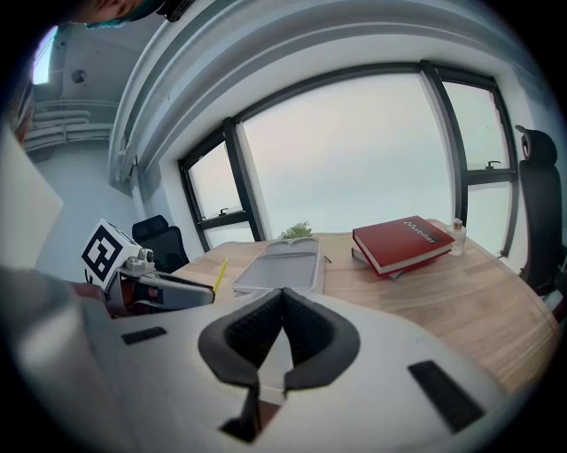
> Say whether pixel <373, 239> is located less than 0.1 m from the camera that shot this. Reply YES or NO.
NO
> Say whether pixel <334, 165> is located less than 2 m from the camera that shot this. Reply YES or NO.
YES
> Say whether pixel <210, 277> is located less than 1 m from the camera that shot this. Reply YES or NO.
YES
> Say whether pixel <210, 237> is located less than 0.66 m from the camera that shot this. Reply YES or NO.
NO
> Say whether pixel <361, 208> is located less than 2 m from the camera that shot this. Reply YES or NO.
YES
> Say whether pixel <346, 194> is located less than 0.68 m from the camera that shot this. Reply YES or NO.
NO
